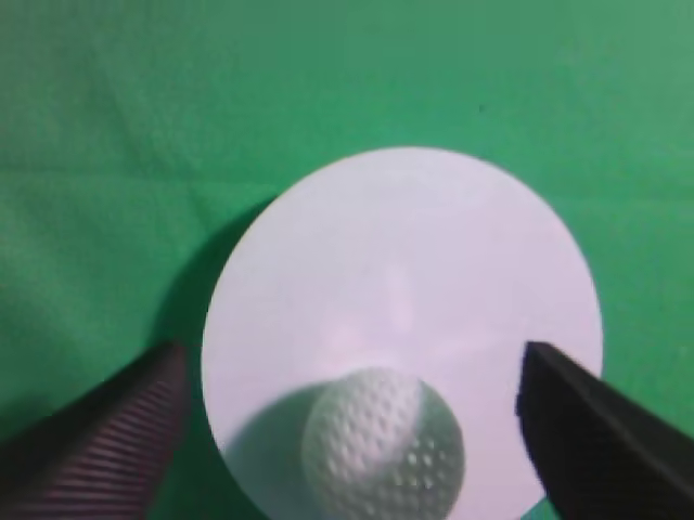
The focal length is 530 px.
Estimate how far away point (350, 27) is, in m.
0.177
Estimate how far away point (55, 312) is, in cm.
17.6
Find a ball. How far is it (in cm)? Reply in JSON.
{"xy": [383, 446], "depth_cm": 12.4}
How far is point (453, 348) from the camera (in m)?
0.169
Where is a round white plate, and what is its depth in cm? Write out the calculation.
Location: (412, 272)
Endpoints: (204, 333), (601, 333)
Span in the image = 601 - 204 = 397 px
Real span ~ 12.4 cm
Distance from the camera = focal length * real span / span in the image = 530 * 12.4 / 397 = 16.6 cm
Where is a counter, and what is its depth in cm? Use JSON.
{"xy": [98, 163], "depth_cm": 17.7}
